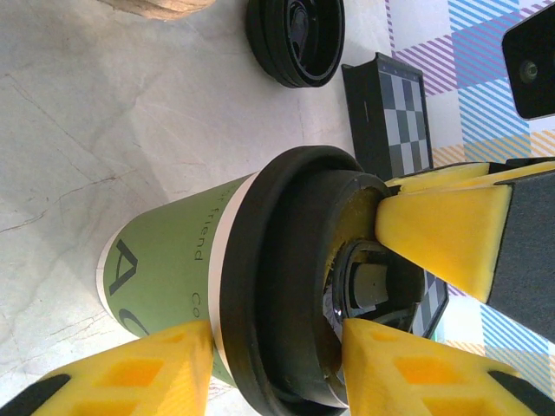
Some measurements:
camera proximity point column 379, row 82 vs point column 147, row 338: point column 147, row 338
estimated depth of point column 51, row 34 (centimeters): 15
straight-line distance point column 147, row 338 to point column 51, row 34 (centimeters): 15
point column 315, row 83 z distance from camera (centimeters): 27
point column 374, row 190 depth (centimeters): 12
point column 55, row 42 camera range (centimeters): 15
point column 87, row 200 camera depth (centimeters): 16
